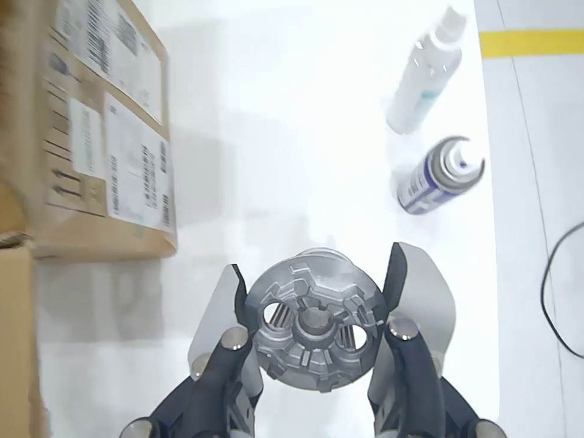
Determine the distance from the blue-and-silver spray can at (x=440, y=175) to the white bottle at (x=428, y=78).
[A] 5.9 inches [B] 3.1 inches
[B] 3.1 inches
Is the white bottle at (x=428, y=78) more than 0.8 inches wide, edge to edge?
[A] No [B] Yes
[B] Yes
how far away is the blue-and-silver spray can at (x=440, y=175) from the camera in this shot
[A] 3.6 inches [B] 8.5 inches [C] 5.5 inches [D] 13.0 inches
[B] 8.5 inches
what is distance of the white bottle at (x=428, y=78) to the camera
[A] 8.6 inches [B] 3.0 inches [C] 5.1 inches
[A] 8.6 inches
